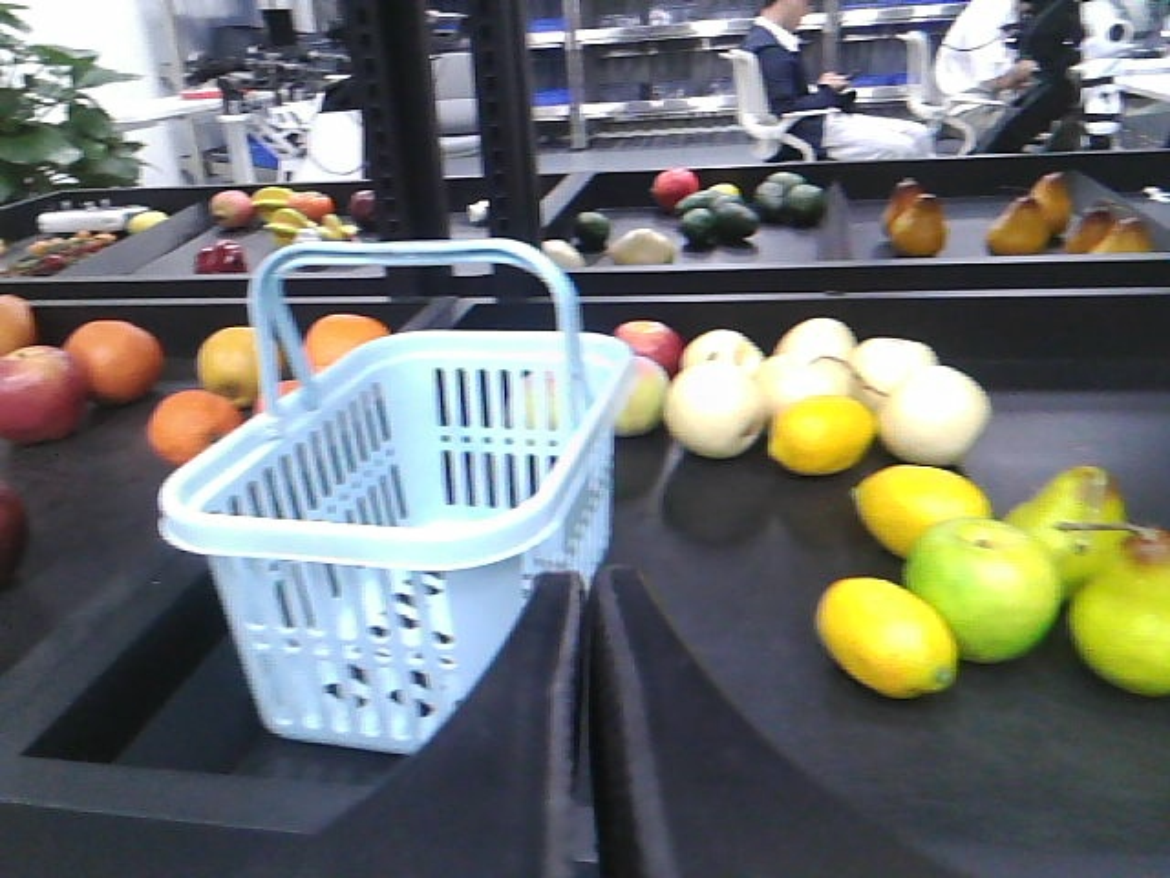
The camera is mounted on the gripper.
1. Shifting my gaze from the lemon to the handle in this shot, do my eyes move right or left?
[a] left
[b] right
a
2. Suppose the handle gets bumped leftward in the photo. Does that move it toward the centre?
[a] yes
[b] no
b
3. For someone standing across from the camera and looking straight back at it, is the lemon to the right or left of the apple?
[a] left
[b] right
a
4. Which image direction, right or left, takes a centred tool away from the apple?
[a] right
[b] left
a
